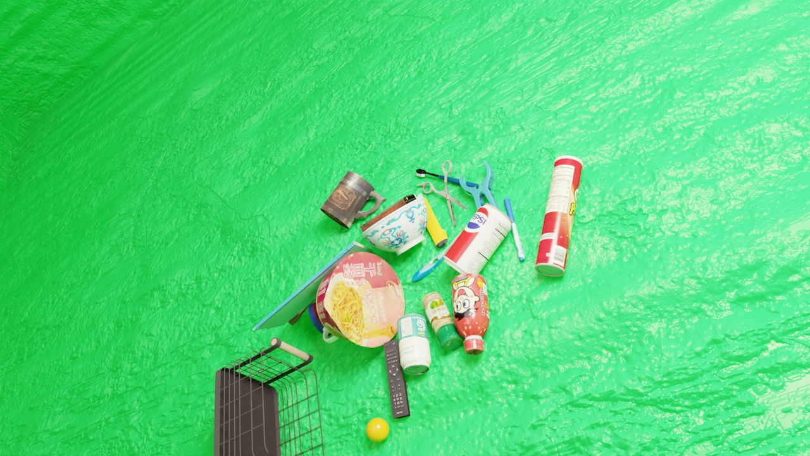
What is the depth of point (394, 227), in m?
1.130
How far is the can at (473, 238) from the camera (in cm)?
106.5
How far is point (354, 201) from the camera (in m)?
1.272
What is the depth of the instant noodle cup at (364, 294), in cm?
110.5
